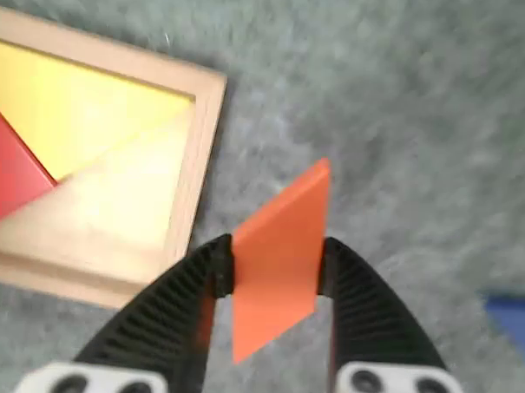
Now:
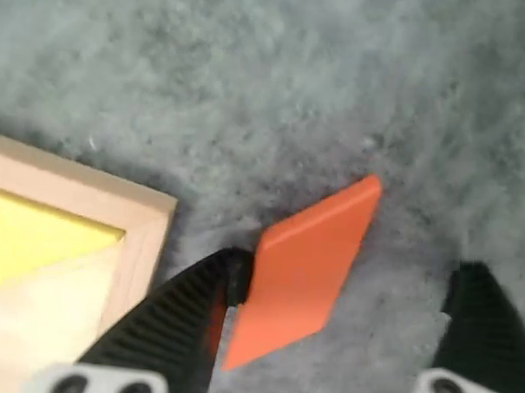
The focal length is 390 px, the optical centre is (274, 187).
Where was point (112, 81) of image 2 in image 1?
out of view
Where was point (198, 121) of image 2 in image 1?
[238, 11]
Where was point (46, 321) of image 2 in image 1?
[134, 190]
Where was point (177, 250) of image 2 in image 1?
[228, 119]
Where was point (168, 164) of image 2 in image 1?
[219, 48]
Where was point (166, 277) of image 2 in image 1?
[221, 143]
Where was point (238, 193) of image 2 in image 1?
[269, 66]
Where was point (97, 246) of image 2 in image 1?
[175, 110]
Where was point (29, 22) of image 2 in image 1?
out of view
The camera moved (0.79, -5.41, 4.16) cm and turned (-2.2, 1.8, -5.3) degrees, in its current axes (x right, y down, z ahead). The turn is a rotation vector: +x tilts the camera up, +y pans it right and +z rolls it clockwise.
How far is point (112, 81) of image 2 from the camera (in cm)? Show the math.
Same point in image 1: out of view, so can't triangulate
Depth: about 9.5 cm
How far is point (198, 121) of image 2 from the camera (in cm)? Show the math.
Same point in image 1: (238, 11)
Lens distortion: small
Corrected for the turn = (238, 11) rotated by (2.2, -1.8, 5.3) degrees = (242, -11)
Parallax in y = -11 - 121 = -132 px
Pixels from centre = -11 - 187 = -198 px
Depth = (focal length * move down - pixels from centre * move ahead) / parallax = (390 * (-5.41) - (-198) * 4.16) / (-132) = (-2109.9 - (-823.68)) / (-132) = -1286.22 / (-132) = 9.7 cm
